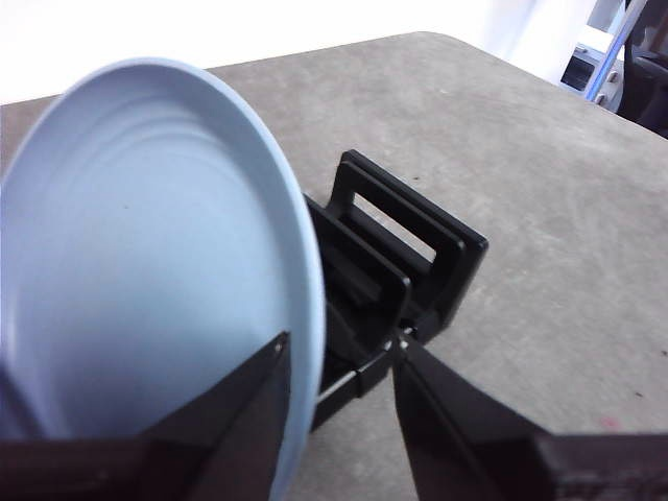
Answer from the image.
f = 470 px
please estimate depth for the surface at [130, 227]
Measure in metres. 0.196 metres
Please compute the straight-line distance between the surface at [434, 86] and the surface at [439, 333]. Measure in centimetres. 41.7 centimetres
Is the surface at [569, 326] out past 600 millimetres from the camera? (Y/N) N
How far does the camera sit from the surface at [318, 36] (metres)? 0.669 metres
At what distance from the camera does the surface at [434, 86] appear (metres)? 0.631 metres
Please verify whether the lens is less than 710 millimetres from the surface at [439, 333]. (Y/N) Y
